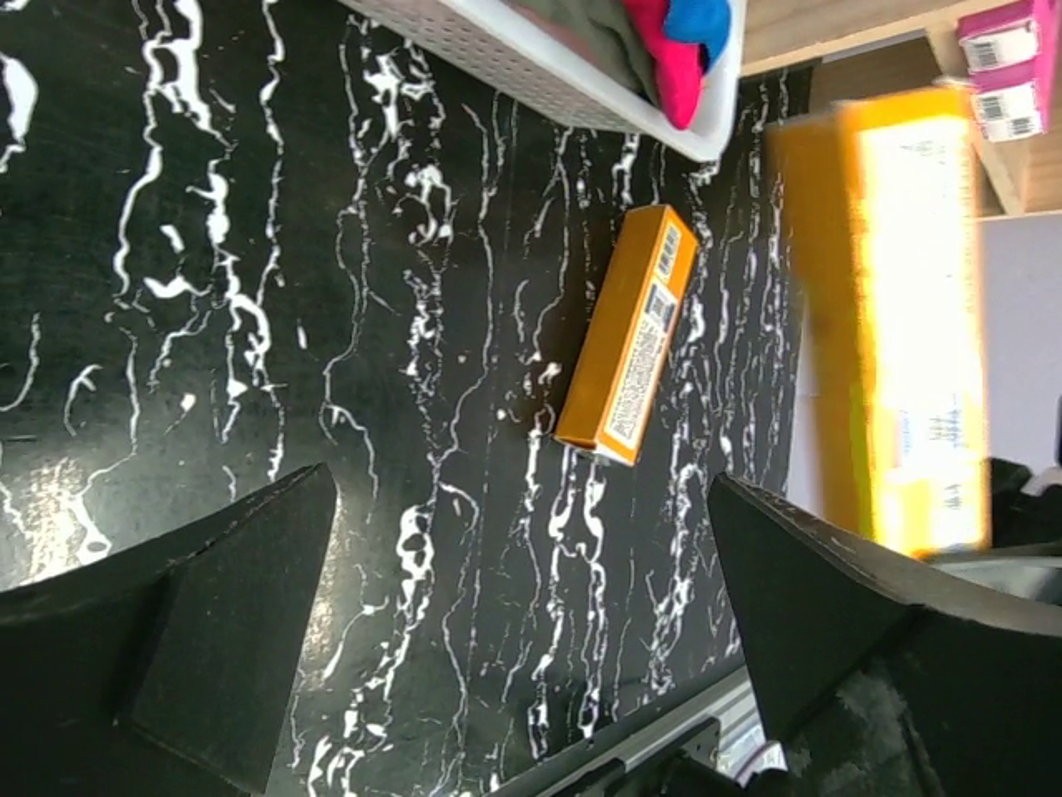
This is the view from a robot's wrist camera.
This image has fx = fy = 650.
Tell me how wide the box at 636,311 is. Give it in centimeters.
5.7 cm

